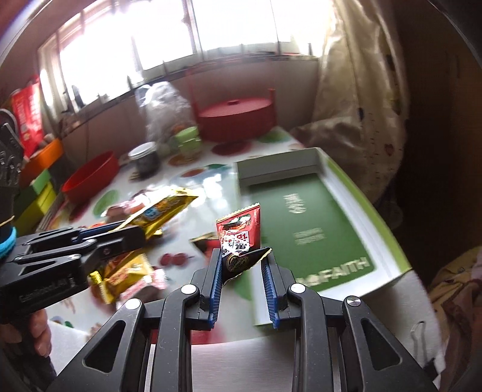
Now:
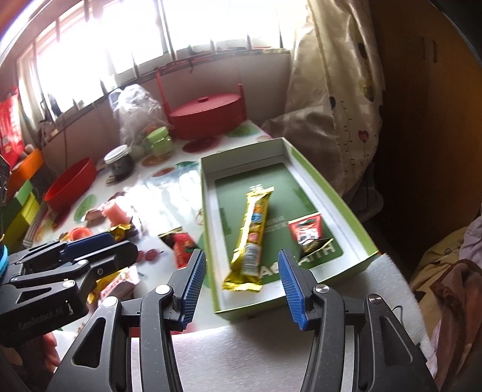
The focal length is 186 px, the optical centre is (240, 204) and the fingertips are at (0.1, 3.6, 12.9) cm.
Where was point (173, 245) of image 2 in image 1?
[206, 251]
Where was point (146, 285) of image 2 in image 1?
[173, 288]
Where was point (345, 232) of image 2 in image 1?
[378, 247]
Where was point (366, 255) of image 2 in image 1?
[398, 271]
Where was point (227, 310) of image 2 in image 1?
[266, 323]
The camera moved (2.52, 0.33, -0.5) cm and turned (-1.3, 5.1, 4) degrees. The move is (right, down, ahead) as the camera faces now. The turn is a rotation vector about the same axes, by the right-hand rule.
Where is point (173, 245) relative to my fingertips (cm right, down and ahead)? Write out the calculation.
Match in image 1: (206, 251)
Lens distortion: too large to triangulate
Estimated depth ≈ 20.3 cm
Right of the camera ≈ -7.7 cm
Down from the camera ≈ 4.7 cm
Offset = (right, down, depth) - fingertips = (-7.7, 4.7, 20.3) - (0.1, 3.6, 12.9) = (-7.8, 1.1, 7.4) cm
Would the fingertips close on that exact spot? no
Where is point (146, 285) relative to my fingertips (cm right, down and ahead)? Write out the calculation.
Match in image 1: (173, 288)
Lens distortion: too large to triangulate
Estimated depth ≈ 18.2 cm
Right of the camera ≈ -11.0 cm
Down from the camera ≈ 9.4 cm
Offset = (right, down, depth) - fingertips = (-11.0, 9.4, 18.2) - (0.1, 3.6, 12.9) = (-11.1, 5.8, 5.3) cm
Would the fingertips close on that exact spot? no
